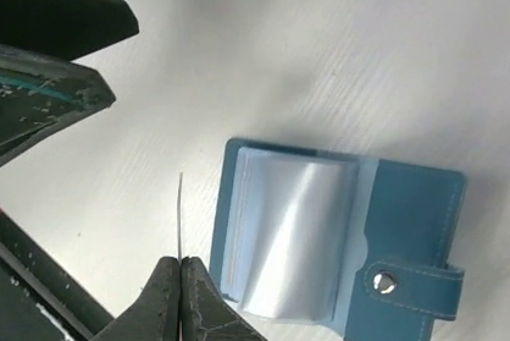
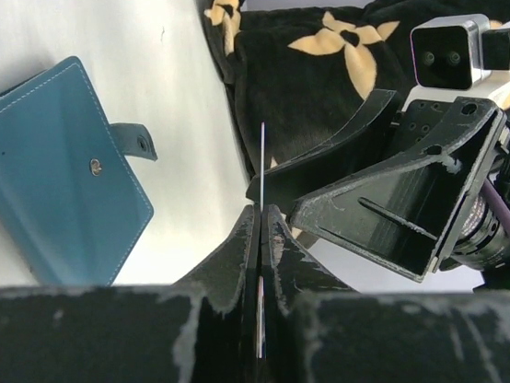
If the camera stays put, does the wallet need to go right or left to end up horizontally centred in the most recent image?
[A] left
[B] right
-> B
